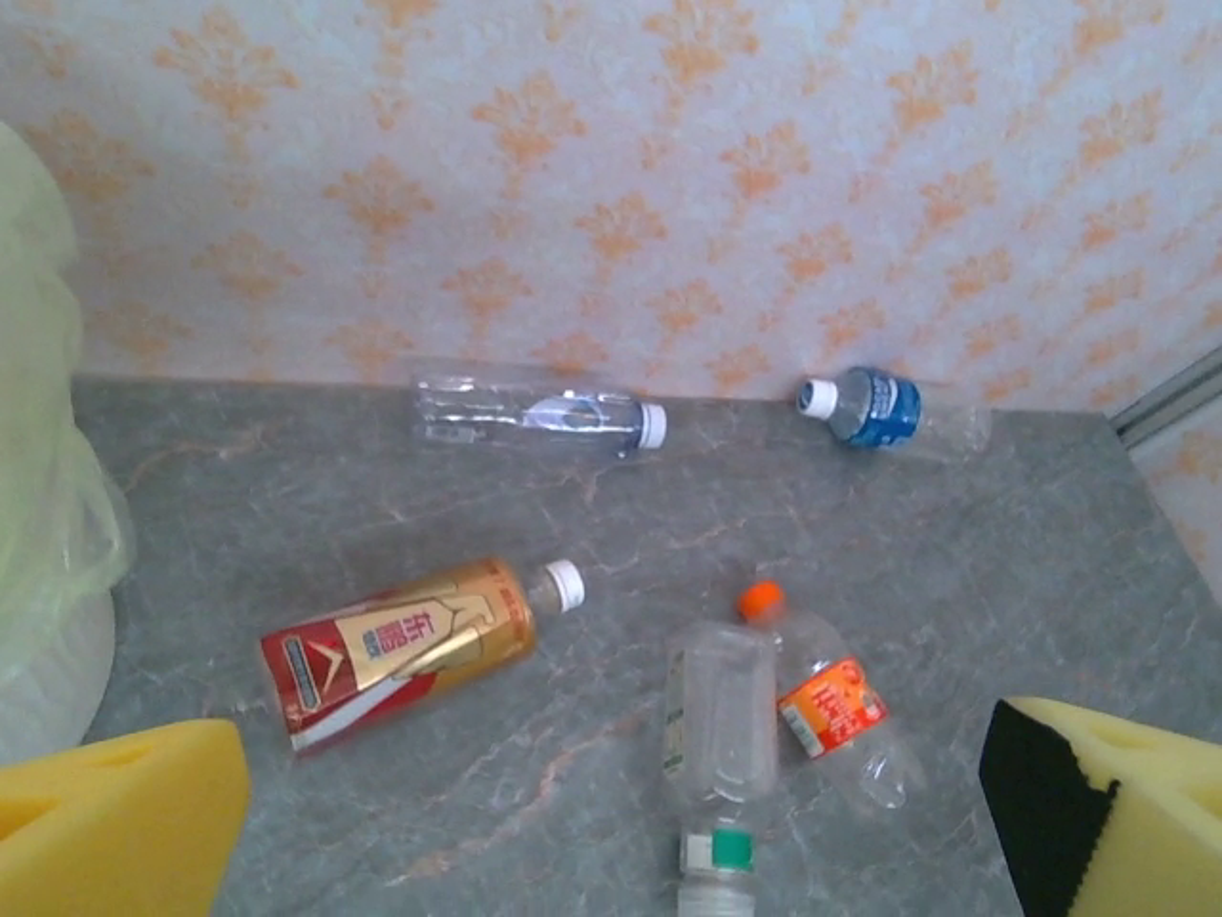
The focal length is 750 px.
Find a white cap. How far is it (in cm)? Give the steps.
Location: (562, 572)
Edges: (558, 560), (576, 606)
Span in the image = sqrt((576 - 558)^2 + (606 - 560)^2) = 49 px
Actual span ≈ 3.0 cm
Distance = focal length * actual span / span in the image = 750 * 3.0 / 49 = 45.9 cm
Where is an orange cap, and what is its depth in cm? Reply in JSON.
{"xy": [760, 602], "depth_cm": 50.4}
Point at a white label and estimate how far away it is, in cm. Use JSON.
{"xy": [673, 749], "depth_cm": 43.7}
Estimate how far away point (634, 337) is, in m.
0.556
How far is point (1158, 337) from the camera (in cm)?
67.6
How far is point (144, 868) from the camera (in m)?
0.077
